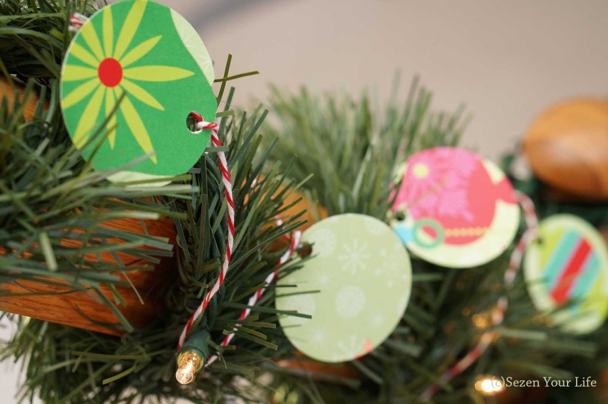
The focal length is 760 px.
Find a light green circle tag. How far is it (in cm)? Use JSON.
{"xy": [346, 289], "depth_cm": 25.2}
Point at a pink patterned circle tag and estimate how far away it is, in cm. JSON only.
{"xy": [455, 208], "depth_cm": 30.3}
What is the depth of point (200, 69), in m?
0.21
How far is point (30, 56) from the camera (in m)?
0.21
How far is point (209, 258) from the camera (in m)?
0.22
